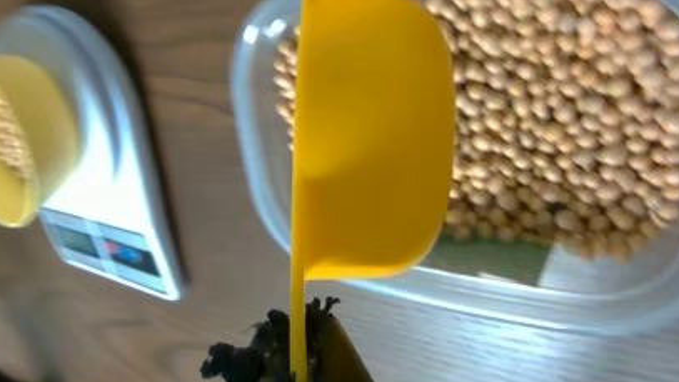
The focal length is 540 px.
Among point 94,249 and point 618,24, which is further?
point 94,249

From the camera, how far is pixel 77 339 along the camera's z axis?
55.4 cm

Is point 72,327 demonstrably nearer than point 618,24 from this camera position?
No

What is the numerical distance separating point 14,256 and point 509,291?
21.96 inches

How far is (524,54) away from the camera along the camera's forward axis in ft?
0.619

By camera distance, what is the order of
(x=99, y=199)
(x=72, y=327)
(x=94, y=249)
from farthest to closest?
1. (x=72, y=327)
2. (x=94, y=249)
3. (x=99, y=199)

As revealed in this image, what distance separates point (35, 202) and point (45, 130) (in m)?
0.046

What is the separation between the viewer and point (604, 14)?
0.171 metres

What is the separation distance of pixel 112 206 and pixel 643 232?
0.327 meters

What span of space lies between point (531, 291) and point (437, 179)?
10.5 cm

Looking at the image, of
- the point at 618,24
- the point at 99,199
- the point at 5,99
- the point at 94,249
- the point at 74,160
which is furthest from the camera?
the point at 94,249

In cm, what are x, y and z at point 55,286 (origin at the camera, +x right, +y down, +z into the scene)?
(-29.4, 9.9, 53.7)

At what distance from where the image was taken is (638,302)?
17.0 cm

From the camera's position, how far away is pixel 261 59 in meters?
0.207

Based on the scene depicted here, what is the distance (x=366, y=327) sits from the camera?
33.0cm

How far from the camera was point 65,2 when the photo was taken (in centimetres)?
35.6

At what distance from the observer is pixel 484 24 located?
18.5cm

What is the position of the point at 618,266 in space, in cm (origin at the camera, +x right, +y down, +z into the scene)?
(8.9, 2.4, 18.5)

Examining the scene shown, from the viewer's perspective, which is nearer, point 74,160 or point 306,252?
point 306,252

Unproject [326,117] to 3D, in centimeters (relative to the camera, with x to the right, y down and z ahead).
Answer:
(-0.3, -1.3, 9.5)

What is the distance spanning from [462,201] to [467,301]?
0.039m

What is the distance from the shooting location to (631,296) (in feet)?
0.567

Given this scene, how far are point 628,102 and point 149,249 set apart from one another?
1.032 ft
